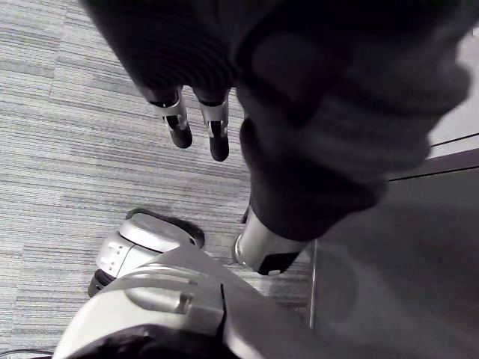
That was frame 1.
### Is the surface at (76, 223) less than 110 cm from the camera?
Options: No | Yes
Yes

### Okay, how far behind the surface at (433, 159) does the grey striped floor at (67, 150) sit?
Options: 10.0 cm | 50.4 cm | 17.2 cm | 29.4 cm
29.4 cm

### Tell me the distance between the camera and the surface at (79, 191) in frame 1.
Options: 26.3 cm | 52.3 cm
52.3 cm

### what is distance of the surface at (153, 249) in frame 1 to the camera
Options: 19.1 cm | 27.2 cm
27.2 cm

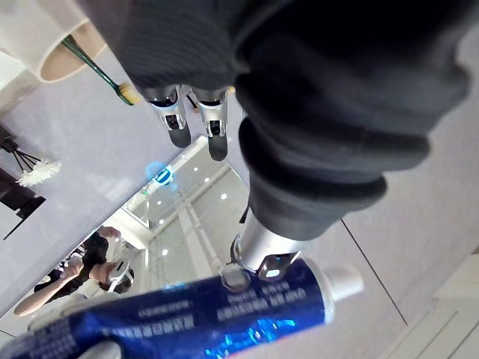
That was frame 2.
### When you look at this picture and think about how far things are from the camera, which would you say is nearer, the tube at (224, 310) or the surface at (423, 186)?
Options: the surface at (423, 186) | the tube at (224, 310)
the tube at (224, 310)

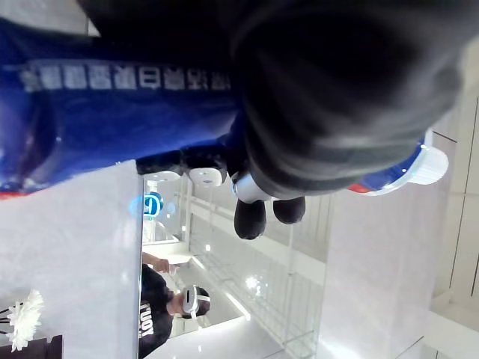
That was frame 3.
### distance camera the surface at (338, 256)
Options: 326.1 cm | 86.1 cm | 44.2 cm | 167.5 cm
86.1 cm

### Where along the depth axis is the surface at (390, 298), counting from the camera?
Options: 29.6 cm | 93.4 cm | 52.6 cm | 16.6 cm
93.4 cm

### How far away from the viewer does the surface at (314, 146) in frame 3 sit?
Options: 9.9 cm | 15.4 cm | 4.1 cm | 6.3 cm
6.3 cm

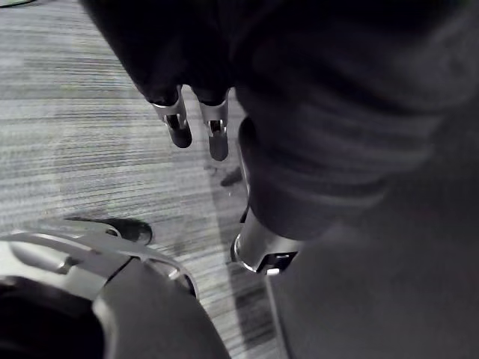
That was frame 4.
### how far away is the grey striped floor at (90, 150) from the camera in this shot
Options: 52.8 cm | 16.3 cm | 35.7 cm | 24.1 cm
52.8 cm

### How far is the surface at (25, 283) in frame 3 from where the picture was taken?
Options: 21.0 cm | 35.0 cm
35.0 cm

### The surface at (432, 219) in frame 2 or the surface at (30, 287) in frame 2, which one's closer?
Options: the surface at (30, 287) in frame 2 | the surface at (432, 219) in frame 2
the surface at (30, 287) in frame 2

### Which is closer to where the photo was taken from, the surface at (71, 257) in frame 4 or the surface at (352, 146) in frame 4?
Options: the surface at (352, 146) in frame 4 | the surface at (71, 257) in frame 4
the surface at (352, 146) in frame 4

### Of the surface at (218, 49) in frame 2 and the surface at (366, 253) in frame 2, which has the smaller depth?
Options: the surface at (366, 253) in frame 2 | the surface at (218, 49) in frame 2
the surface at (218, 49) in frame 2

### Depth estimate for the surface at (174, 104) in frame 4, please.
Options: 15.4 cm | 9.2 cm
15.4 cm

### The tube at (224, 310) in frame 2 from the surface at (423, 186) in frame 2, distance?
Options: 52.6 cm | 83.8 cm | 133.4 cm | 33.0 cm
83.8 cm

